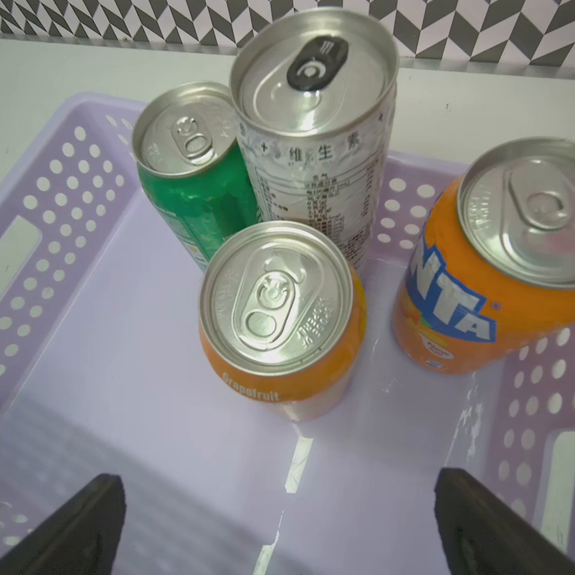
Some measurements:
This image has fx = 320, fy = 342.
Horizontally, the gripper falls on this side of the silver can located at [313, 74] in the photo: left
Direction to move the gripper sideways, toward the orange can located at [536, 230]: right.
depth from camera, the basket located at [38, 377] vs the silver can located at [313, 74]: farther
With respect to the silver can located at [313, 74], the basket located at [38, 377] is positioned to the left in the frame.
